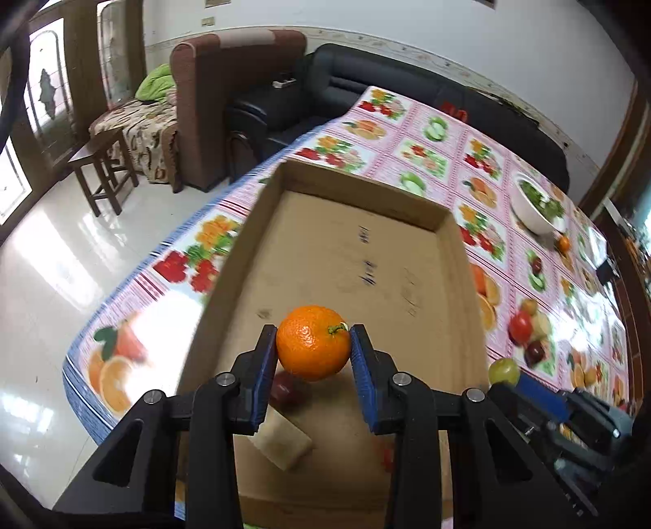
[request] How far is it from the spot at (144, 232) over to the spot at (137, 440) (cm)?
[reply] 149.8 centimetres
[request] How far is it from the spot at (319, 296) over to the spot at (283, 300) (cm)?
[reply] 3.0 centimetres
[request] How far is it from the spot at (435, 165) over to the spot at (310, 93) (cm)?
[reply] 126.3 centimetres
